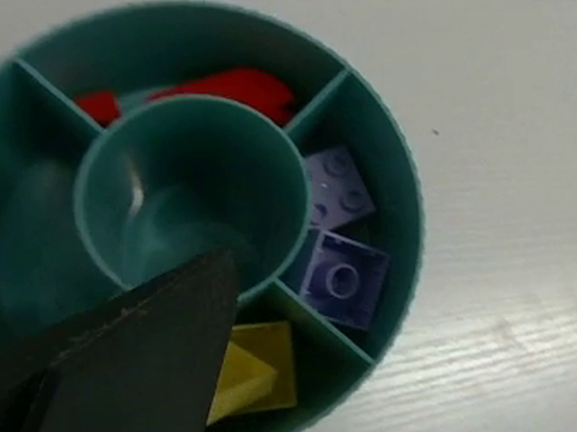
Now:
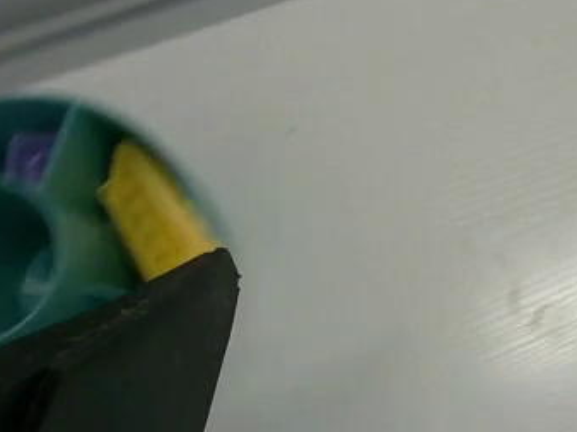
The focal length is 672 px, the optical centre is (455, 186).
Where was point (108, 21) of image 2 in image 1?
out of view
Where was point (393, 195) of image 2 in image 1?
[524, 230]
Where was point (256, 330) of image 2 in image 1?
hidden
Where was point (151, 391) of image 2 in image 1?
on the gripper
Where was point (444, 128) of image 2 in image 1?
out of view
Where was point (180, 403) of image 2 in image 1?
on the gripper
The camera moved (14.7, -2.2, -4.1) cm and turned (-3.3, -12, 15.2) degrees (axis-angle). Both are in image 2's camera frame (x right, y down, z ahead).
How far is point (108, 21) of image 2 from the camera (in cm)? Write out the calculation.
In image 1: out of view, so can't triangulate
Depth ≈ 41.4 cm
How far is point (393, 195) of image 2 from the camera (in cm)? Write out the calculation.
In image 1: (524, 230)
Lens distortion: small
Corrected for the turn = (524, 230) rotated by (3.3, 12, -15.2) degrees = (674, 153)
Parallax in x = 674 − 393 = 281 px
Pixels from centre = 674 − 455 = 219 px
Depth = (focal length × move right − pixels from centre × move ahead) / parallax = (672 × 14.7 − 219 × (-4.1)) / 281 = (9878.4 − (-897.9)) / 281 = 10776.3 / 281 = 38.3 cm
